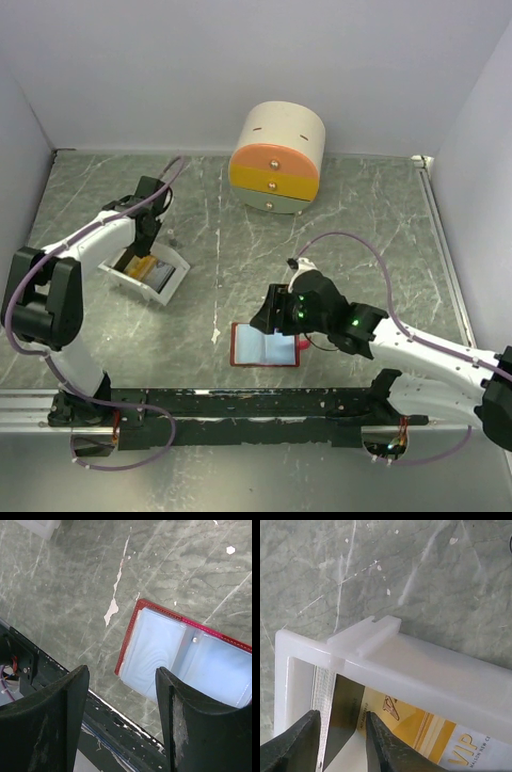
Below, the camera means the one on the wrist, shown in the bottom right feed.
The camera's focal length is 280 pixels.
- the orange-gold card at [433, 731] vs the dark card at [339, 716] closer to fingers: the dark card
